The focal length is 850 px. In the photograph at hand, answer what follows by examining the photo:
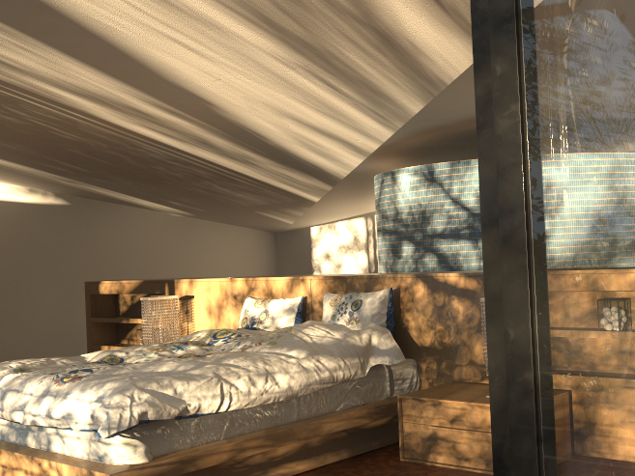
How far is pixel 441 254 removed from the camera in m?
6.01

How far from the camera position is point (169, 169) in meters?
7.93

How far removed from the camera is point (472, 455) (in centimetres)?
423

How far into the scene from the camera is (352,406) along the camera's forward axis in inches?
186

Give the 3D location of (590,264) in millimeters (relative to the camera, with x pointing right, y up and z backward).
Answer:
(387, -38, -1182)

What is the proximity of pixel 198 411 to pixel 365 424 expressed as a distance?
115 cm

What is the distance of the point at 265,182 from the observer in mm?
8235

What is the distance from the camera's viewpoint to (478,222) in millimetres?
5828

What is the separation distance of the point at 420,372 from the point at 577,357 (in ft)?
13.1

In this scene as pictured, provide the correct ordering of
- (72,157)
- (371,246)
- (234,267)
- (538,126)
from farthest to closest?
(234,267) > (371,246) > (72,157) > (538,126)

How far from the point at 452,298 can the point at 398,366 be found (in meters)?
0.51

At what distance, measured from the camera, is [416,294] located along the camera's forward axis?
16.9 ft

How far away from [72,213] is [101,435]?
21.5ft

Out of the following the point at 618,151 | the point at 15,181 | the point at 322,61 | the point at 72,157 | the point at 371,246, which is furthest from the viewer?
the point at 371,246

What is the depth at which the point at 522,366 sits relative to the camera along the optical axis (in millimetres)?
1261

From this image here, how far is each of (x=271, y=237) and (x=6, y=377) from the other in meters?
7.26

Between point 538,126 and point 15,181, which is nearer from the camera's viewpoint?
point 538,126

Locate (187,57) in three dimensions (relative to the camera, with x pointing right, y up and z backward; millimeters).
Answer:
(-695, 985, -4785)

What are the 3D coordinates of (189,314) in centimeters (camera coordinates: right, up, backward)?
(-97, -59, -680)

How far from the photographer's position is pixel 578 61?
3.90 ft

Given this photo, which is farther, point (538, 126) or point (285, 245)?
point (285, 245)

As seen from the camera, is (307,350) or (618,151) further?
(307,350)

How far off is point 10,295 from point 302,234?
3681 mm
